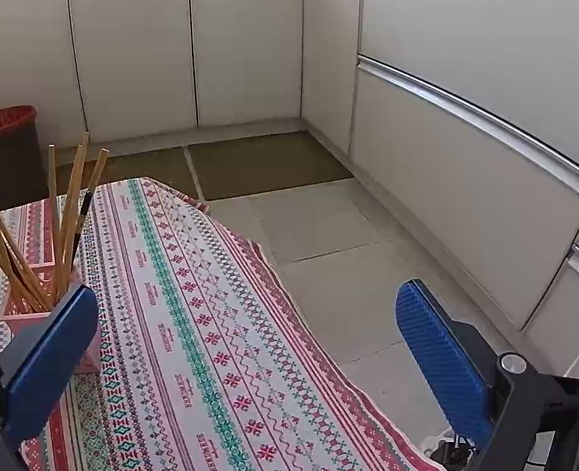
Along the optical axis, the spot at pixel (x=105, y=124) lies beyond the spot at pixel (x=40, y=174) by 0.167 meters.
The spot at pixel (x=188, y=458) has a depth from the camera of 0.278 meters.
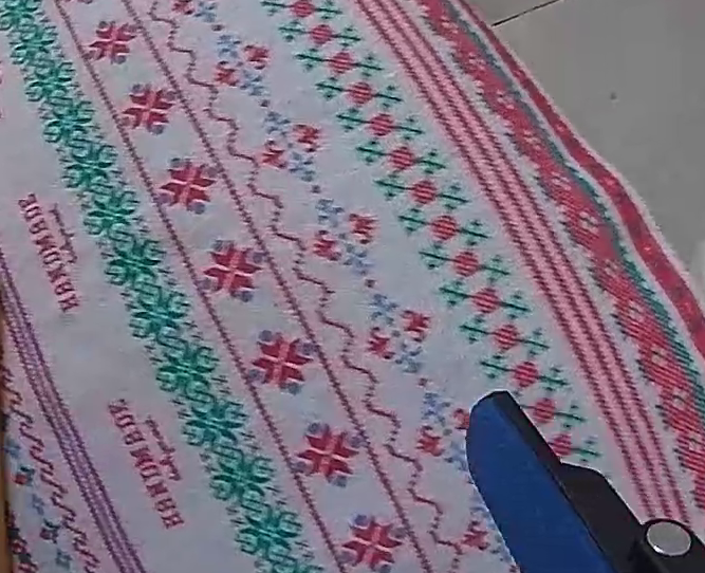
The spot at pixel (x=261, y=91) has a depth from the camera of 0.182 meters.
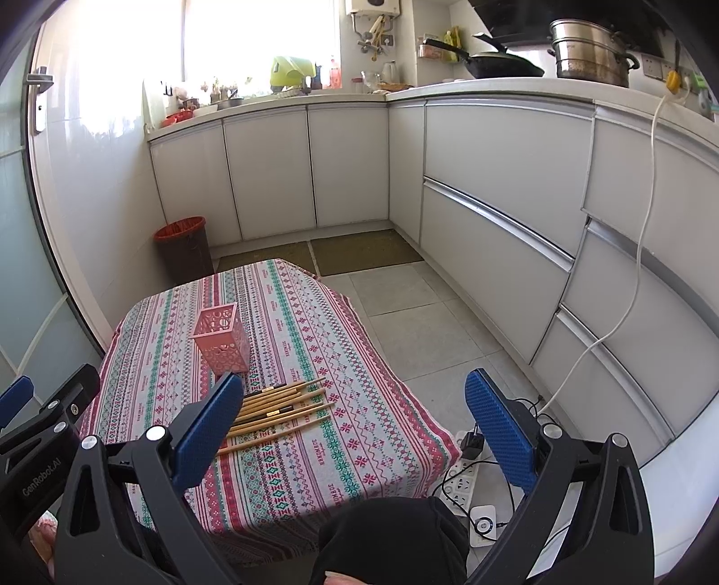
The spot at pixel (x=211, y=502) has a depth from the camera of 0.254 meters.
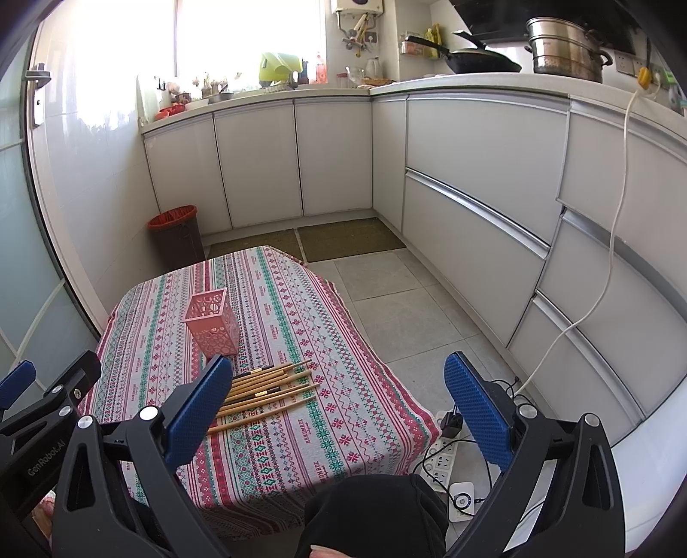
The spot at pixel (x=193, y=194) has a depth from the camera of 1.173 meters.
